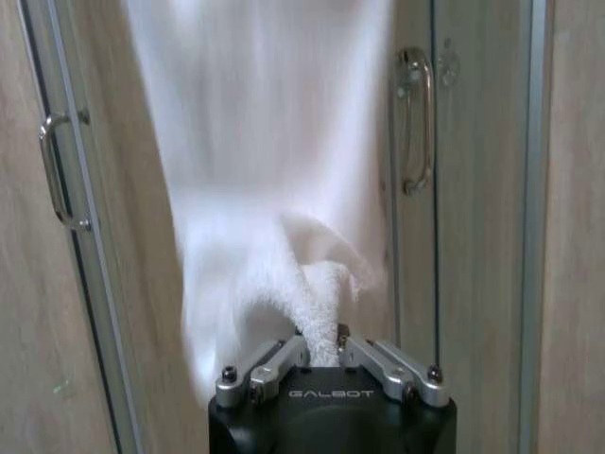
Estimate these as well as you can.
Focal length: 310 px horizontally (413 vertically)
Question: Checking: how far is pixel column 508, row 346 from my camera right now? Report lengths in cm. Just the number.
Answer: 80.3

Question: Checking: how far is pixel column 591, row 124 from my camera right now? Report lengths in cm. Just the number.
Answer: 63.3

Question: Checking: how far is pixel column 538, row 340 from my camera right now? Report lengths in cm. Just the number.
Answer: 75.1

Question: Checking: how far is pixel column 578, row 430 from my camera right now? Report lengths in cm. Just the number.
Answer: 71.9

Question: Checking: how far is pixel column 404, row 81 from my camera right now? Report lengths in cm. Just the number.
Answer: 46.8

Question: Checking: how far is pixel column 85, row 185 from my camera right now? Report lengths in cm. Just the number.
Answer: 56.9

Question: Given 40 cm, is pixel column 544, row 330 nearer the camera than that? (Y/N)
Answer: N

